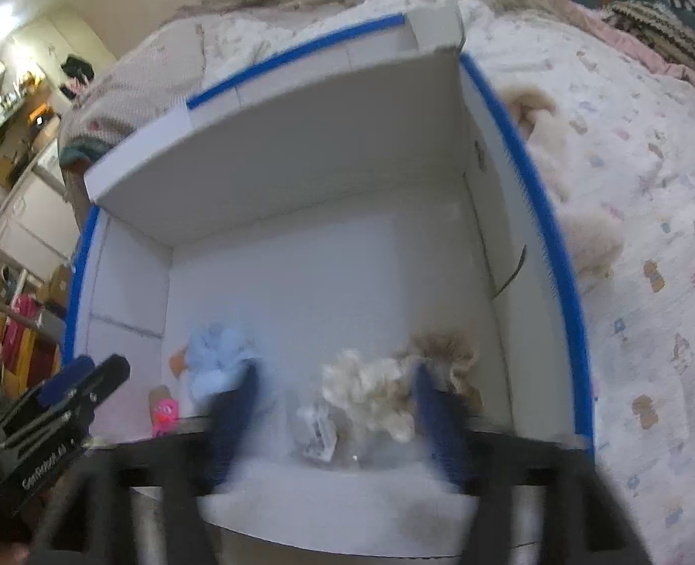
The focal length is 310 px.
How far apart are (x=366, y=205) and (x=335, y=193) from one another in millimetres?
29

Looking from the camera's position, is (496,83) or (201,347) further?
(496,83)

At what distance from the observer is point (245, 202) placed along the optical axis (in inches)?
10.09

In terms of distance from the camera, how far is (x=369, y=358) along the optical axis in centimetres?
21.1

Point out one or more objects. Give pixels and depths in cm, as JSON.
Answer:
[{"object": "fluffy plush", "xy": [587, 241], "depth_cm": 15.7}]

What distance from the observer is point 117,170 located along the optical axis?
0.806 feet

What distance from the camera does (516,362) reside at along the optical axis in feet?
0.503

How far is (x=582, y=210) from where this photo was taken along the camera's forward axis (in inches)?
6.39

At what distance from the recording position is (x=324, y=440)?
0.589 feet

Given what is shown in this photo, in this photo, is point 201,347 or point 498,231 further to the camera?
point 201,347

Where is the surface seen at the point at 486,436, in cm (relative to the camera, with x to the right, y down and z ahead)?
(3.7, 4.0, 6.8)

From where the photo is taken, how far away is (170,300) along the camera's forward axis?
0.979 ft

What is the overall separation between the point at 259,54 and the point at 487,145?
80.2cm

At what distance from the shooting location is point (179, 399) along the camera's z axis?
209 millimetres

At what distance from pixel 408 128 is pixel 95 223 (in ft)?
0.933

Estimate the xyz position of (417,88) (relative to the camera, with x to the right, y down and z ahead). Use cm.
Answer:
(4.3, -11.8, 15.7)

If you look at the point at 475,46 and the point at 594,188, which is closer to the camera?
the point at 594,188

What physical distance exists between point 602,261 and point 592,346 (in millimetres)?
63
